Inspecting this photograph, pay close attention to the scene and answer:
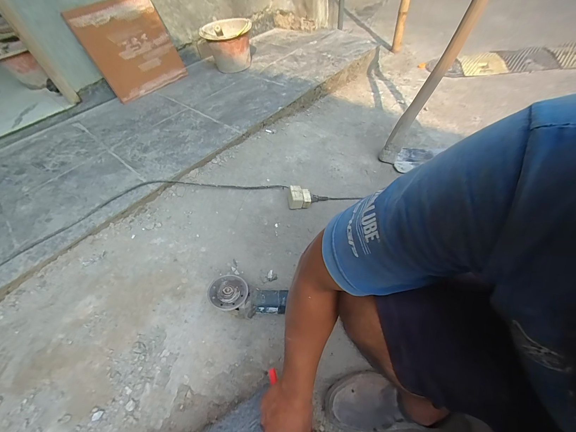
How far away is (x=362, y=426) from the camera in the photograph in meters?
0.533

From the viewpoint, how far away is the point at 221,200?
92.8 cm

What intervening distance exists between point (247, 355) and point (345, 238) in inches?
20.25

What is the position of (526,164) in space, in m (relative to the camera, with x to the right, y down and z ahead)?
(0.137, -0.030, 0.152)

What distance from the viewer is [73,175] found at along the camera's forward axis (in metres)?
1.043

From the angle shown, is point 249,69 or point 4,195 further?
point 249,69

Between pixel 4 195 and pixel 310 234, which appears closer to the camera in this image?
pixel 310 234

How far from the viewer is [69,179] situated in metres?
1.029

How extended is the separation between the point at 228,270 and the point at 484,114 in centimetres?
140.6

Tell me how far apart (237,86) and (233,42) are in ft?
0.780

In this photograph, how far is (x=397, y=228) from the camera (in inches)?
8.84

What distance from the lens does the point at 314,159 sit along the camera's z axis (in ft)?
3.435

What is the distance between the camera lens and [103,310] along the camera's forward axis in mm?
705

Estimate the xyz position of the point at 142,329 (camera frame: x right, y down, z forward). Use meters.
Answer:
(-0.374, 0.292, 0.679)

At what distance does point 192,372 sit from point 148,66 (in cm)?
158.4

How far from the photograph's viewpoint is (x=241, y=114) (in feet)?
3.943

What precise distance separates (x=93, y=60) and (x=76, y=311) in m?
1.326

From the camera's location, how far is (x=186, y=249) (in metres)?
0.828

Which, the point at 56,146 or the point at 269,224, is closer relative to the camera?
the point at 269,224

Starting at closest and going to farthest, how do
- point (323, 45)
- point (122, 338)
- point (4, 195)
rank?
point (122, 338) → point (4, 195) → point (323, 45)

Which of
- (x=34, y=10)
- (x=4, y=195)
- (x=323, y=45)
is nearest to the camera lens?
(x=4, y=195)

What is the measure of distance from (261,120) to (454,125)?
914mm

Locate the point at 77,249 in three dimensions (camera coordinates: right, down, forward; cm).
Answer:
(-64.9, 10.4, 81.3)
